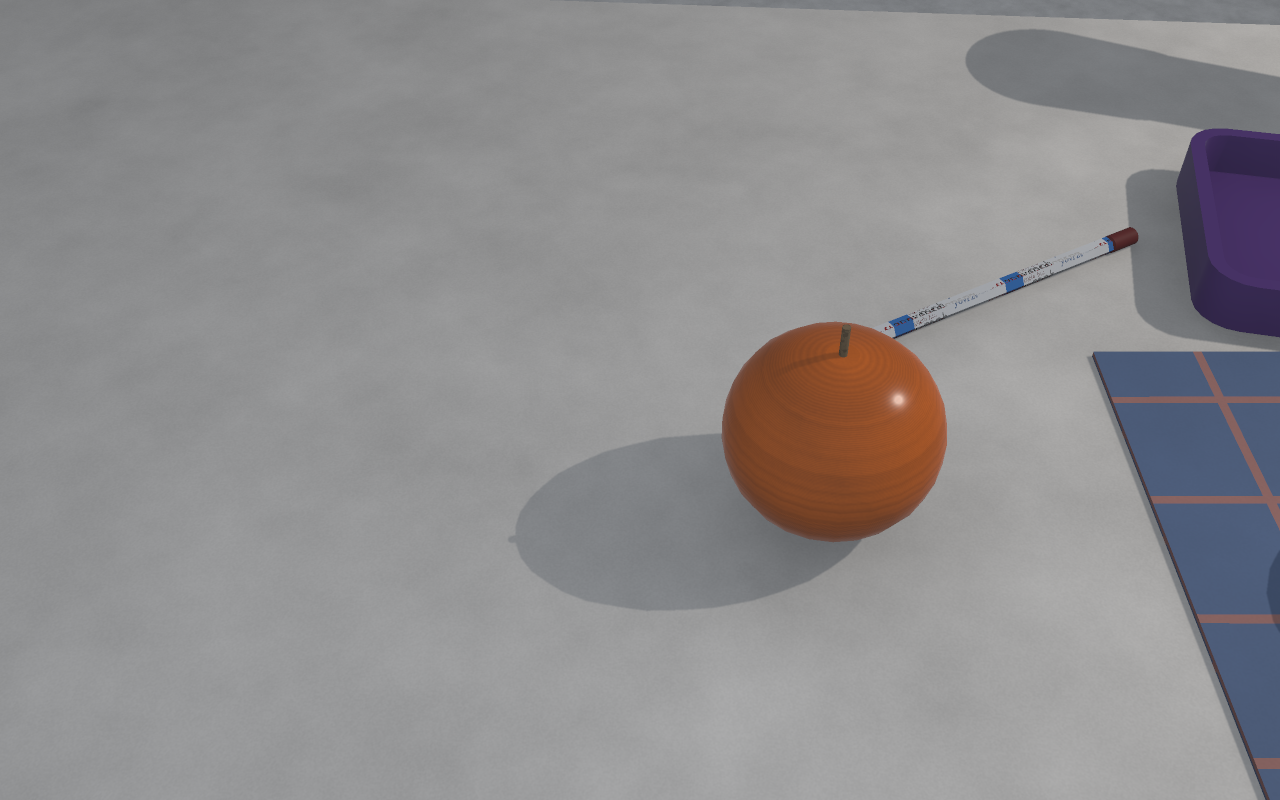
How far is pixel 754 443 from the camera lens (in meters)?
0.34

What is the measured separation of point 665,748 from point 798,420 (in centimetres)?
9.6

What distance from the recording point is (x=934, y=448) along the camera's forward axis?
0.34 metres

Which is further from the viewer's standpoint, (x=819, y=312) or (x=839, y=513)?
(x=819, y=312)

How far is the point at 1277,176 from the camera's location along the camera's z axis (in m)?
0.50

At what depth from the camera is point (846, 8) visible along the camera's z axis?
8.806 feet

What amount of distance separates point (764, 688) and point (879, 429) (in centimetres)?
7.9

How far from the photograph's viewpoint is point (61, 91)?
1.901ft

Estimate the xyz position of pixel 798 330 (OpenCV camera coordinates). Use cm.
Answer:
(4.7, -2.1, 35.1)

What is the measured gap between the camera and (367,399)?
0.42 m

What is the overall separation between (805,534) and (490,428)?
4.69 inches

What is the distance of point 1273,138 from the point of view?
0.49 meters

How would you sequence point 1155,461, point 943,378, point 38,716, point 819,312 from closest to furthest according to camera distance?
point 38,716 → point 1155,461 → point 943,378 → point 819,312

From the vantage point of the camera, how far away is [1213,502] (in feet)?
1.22

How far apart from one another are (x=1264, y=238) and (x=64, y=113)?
1.759ft

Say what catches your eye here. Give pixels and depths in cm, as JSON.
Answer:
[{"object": "pencil", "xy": [1008, 284], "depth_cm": 44.7}]

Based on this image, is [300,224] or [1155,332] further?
[300,224]

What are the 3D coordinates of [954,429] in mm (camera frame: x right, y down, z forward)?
(107, 10, 400)
